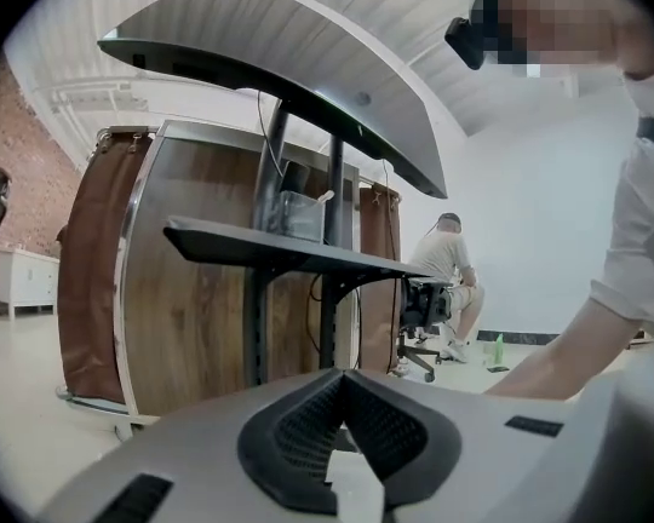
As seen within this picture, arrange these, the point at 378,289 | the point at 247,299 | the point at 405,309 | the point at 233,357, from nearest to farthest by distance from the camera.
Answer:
1. the point at 247,299
2. the point at 233,357
3. the point at 378,289
4. the point at 405,309

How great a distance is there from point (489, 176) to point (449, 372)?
2474 millimetres

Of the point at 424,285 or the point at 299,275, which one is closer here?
the point at 299,275

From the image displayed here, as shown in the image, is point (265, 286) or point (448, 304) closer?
point (265, 286)

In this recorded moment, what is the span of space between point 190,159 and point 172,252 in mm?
301

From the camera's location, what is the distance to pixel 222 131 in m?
0.527

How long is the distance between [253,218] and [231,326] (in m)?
0.310

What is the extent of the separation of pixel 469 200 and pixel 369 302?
239.8 centimetres

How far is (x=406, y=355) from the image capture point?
1.158 metres

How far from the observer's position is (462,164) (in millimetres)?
2134

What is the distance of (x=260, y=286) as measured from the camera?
38.5 centimetres

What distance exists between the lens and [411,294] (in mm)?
1156

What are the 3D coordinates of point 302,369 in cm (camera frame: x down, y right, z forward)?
(36.3, -8.9, 55.3)

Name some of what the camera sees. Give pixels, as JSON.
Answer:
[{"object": "shelf", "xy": [284, 251]}]

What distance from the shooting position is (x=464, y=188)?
6.875 feet

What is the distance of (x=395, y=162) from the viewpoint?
59.2 centimetres

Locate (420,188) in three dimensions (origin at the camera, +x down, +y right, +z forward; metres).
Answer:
(-0.338, 0.415, 0.737)

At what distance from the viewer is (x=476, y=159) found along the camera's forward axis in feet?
6.394
